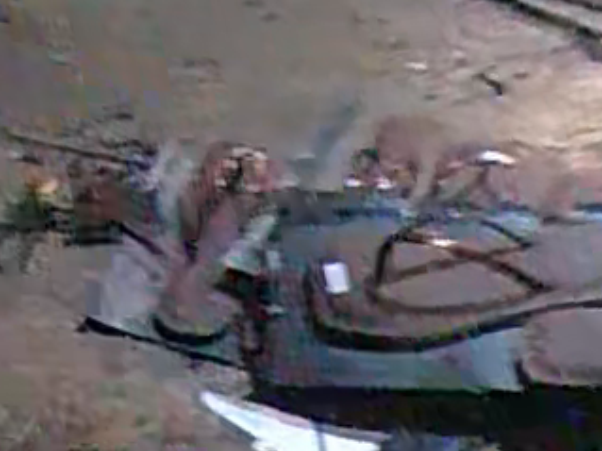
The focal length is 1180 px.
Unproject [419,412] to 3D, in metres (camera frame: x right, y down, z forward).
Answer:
(0.088, 0.139, 0.870)

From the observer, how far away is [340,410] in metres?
0.882

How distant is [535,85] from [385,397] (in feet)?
1.391

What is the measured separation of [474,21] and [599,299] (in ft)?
1.503

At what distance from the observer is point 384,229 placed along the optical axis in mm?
908

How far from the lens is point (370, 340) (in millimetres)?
877

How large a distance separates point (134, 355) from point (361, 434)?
0.187 meters

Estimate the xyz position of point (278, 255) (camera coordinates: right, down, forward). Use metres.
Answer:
(-0.016, 0.023, 0.903)

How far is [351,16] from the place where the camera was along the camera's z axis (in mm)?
1126

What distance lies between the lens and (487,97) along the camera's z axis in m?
1.166

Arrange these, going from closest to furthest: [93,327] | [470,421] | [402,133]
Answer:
1. [470,421]
2. [93,327]
3. [402,133]

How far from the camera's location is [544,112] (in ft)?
3.782

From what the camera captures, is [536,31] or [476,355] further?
[536,31]

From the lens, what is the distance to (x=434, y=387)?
0.873 metres

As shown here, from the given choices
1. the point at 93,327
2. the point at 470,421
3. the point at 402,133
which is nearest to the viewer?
the point at 470,421

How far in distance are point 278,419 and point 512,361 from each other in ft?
0.587

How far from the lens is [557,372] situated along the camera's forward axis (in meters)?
0.856

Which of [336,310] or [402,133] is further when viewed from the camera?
[402,133]

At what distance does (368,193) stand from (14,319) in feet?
0.949

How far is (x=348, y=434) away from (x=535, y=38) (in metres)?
0.560

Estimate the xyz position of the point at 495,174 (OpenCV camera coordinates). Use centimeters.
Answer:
(17.0, -4.5, 102.1)

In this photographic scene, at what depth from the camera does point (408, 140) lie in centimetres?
117.8
